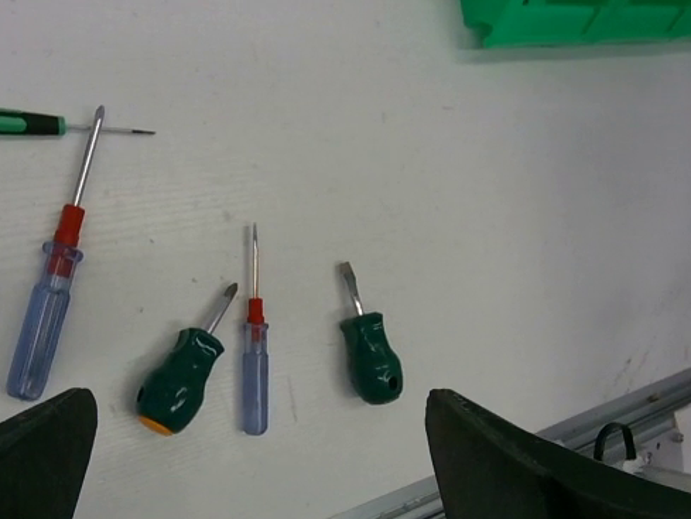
Input: If this image were split down the middle into two tiles, which tile would hold the orange butt, left or right?
Output: left
Input: To approach the red collar from its side facing away from the gripper, should you come in from the right or left, in the camera's view?
Output: left
Input: If the image were rotated 180 degrees, which side of the orange butt would the stubby green flathead be on, right or left?
Output: left
Input: If the image were cropped to keep only x >= width / 2, would the red collar be cut out?
Output: yes
Input: If a banner gradually covered the image from the bottom up, which of the stubby green flathead or the red collar would be hidden first?
Output: the stubby green flathead
Input: Treated as a south-up map, would the orange butt lie to the south of the red collar?
Output: no
